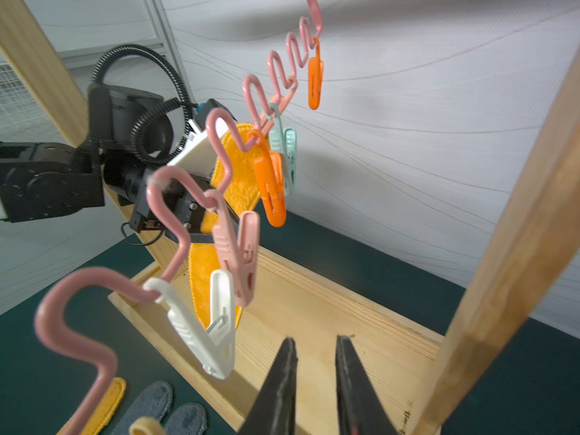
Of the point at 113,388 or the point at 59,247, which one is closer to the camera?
the point at 113,388

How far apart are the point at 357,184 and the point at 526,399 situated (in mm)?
410

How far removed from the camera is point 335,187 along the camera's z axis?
559mm

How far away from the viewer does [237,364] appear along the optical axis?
419 mm

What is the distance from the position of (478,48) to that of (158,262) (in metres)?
0.644

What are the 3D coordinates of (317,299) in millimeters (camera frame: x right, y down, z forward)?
(58, 152, 486)

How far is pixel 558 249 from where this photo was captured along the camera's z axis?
0.069 m

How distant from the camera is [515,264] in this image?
79 millimetres

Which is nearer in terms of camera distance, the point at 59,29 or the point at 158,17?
the point at 59,29

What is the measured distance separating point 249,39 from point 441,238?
1.764 ft

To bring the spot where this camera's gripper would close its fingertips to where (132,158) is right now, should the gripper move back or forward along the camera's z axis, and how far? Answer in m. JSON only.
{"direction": "forward", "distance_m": 0.195}

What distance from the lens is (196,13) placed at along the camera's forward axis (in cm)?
58.0

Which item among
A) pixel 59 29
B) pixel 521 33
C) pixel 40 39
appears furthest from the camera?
pixel 59 29

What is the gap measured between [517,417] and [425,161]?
36.3cm

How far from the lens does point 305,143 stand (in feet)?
1.810

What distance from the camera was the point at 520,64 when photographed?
0.254 metres

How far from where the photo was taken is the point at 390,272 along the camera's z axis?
1.687 feet

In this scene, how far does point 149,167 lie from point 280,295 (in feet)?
1.070

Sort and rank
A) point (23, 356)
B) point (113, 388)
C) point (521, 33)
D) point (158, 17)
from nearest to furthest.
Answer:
point (521, 33), point (113, 388), point (23, 356), point (158, 17)

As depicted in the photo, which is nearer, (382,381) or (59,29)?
(382,381)

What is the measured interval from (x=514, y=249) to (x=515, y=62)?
1.025 feet

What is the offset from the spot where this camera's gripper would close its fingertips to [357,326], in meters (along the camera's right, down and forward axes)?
(0.113, 0.135, 0.338)

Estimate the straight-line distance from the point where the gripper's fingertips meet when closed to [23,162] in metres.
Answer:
0.308

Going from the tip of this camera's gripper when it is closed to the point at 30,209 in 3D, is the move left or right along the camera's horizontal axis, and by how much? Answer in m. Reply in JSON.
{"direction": "left", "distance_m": 0.264}

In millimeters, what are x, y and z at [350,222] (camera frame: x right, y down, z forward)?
(151, 11, 584)

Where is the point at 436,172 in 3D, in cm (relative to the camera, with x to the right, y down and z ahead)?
(24.5, -7.0, 38.5)

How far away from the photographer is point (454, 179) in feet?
1.217
